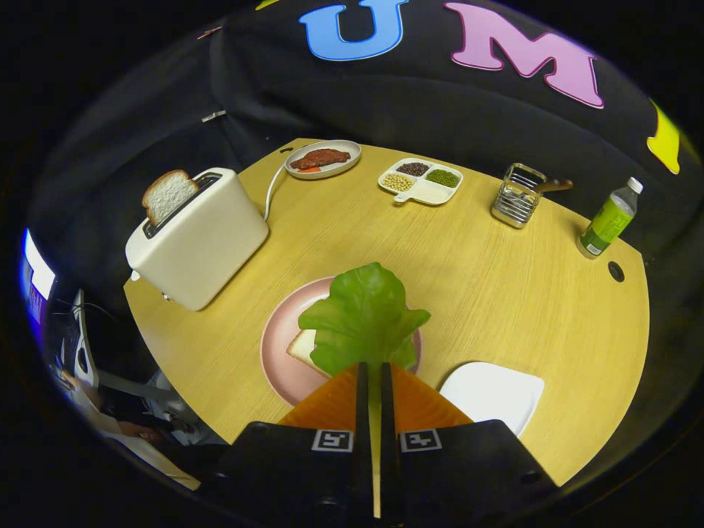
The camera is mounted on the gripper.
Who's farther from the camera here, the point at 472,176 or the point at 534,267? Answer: point at 472,176
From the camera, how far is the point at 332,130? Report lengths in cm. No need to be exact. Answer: 69
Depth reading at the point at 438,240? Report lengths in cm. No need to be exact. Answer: 38
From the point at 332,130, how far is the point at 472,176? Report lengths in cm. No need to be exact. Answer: 49
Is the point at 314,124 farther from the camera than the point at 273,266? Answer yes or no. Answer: yes
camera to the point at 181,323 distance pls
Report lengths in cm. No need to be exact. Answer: 35
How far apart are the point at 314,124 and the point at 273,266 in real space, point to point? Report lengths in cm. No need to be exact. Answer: 64
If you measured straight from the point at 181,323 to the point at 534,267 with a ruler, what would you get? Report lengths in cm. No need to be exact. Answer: 63
